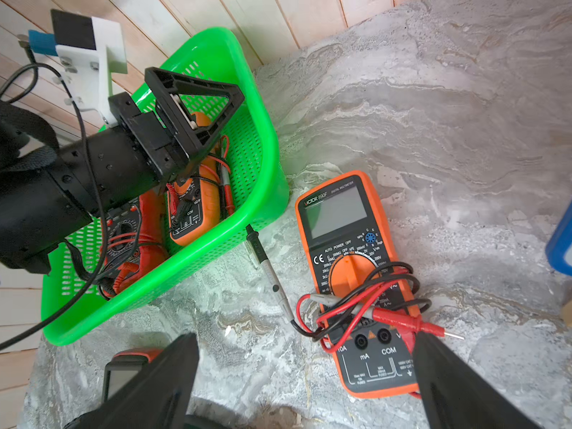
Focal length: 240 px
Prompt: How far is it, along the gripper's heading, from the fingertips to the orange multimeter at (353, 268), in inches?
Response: 4.0 inches in the pointing direction.

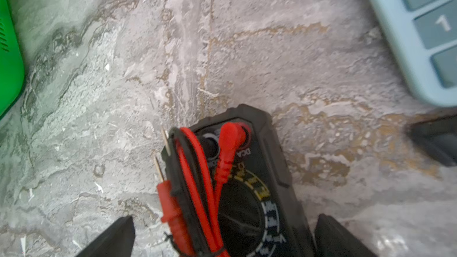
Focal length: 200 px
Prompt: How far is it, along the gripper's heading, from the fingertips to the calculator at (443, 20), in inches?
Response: 1.3 inches in the pointing direction.

